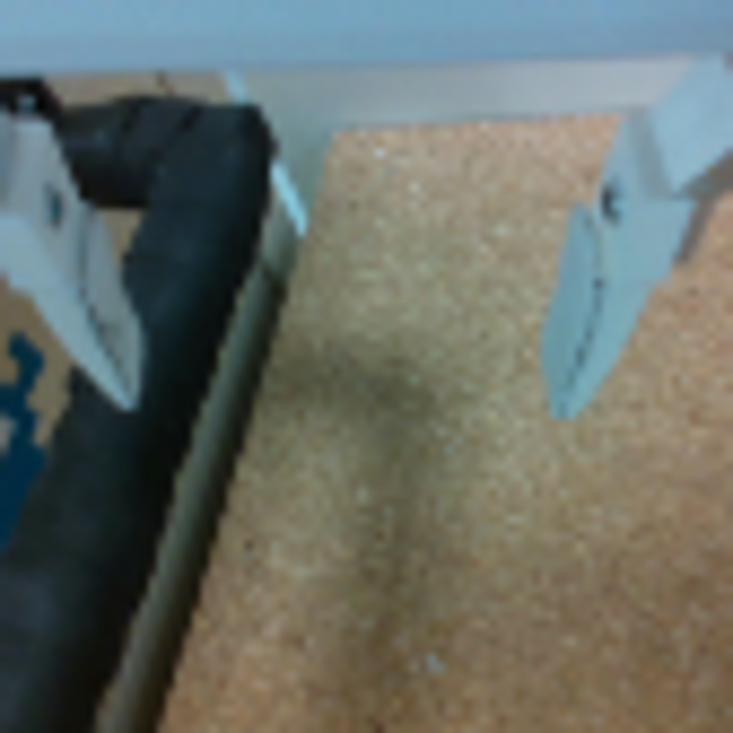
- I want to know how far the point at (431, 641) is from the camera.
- 0.312 meters.
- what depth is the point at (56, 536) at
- 0.186 meters.
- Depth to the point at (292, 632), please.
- 0.326 meters.
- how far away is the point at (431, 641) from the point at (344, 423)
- 0.095 meters.
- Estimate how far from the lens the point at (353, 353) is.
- 0.385 meters.
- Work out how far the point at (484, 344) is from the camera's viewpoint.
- 0.371 meters.
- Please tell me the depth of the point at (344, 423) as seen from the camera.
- 0.368 meters.
